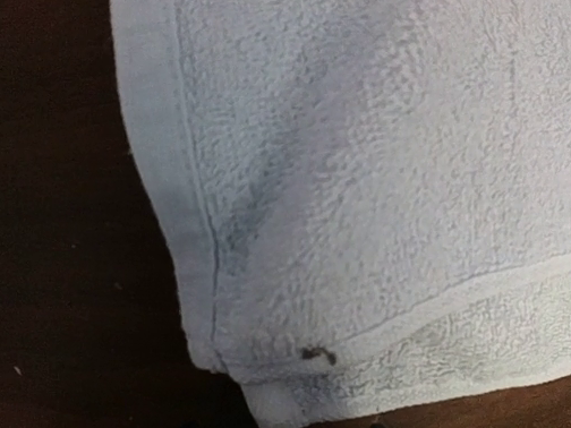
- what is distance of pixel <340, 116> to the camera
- The depth is 0.084 m.
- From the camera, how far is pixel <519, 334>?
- I'd estimate 0.102 m.
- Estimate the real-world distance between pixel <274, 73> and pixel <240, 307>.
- Straight line: 0.056 m.
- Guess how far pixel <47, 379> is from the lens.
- That's 0.097 m.
